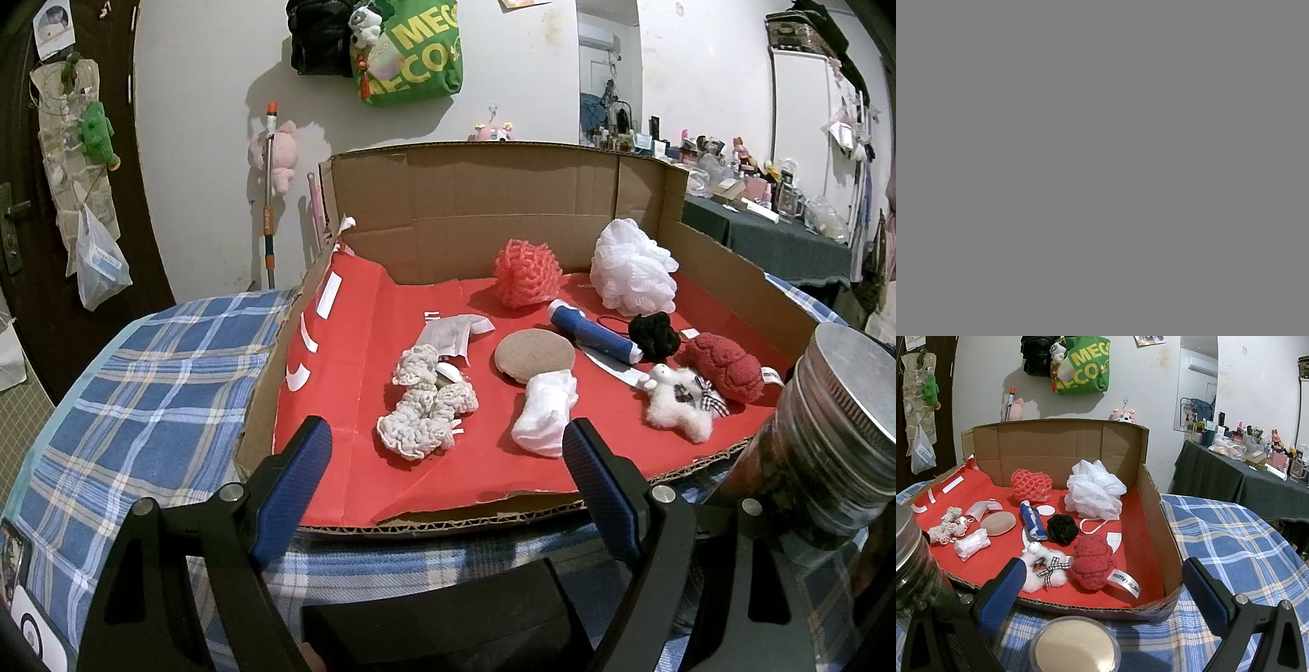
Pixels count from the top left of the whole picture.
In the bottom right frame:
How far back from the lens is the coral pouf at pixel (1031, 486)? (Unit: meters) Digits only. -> 0.288
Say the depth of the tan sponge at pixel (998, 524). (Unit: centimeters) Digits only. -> 23.9
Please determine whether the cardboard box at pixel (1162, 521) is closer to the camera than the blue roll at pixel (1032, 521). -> Yes
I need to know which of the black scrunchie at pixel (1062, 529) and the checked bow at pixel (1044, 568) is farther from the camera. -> black scrunchie
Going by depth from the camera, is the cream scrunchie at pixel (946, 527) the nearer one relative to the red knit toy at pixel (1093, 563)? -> No
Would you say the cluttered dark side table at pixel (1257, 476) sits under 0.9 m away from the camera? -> Yes
